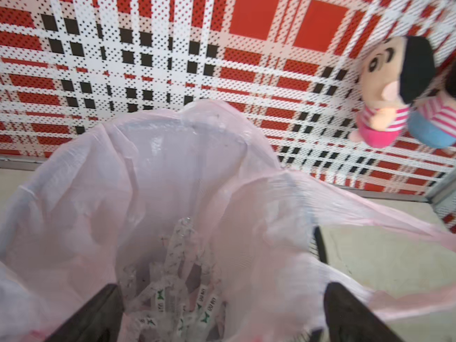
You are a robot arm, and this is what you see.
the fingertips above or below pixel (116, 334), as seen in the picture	above
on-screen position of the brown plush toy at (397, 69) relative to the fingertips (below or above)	above
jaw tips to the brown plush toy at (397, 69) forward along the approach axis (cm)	30
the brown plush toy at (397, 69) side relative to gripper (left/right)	right
